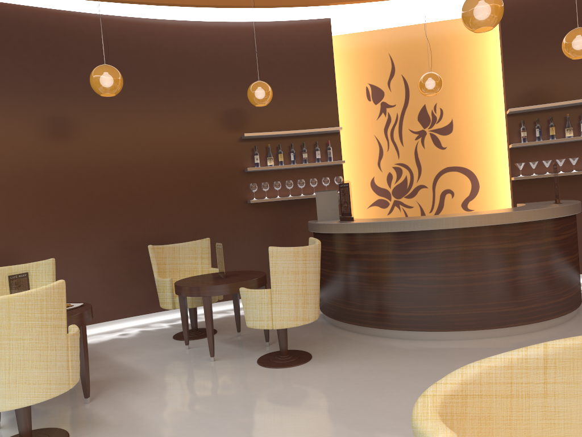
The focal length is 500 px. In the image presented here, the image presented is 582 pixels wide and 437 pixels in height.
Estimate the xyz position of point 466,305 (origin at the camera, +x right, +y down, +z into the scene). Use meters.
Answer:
(1.54, 0.76, 4.41)

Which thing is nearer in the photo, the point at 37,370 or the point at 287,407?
the point at 37,370

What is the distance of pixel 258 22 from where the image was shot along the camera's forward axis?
6797 millimetres

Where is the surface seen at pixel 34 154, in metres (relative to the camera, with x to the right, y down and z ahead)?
(-2.89, -0.72, 5.69)

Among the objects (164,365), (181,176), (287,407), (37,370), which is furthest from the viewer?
(181,176)

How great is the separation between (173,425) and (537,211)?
3.43 meters

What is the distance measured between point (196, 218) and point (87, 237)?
135 cm

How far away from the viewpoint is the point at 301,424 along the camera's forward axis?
121 inches

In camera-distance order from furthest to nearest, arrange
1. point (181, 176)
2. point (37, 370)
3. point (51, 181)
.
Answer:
point (181, 176) → point (51, 181) → point (37, 370)

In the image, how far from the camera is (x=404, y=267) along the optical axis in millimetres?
4554

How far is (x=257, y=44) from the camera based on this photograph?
22.3 ft

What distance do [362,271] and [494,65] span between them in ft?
14.3

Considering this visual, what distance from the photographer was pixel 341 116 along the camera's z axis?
7.71 meters

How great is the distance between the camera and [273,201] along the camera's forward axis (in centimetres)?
688

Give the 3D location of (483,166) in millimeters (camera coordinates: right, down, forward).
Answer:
(2841, -766, 7422)

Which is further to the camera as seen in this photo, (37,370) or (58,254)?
(58,254)

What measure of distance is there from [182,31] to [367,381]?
4989 mm

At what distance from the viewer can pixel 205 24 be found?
6618 millimetres

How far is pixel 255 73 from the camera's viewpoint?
6.80 meters

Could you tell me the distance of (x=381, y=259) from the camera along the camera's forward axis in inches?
184

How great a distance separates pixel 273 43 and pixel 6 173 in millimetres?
3685

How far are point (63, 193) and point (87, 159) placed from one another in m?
0.49

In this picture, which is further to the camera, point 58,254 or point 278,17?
point 278,17
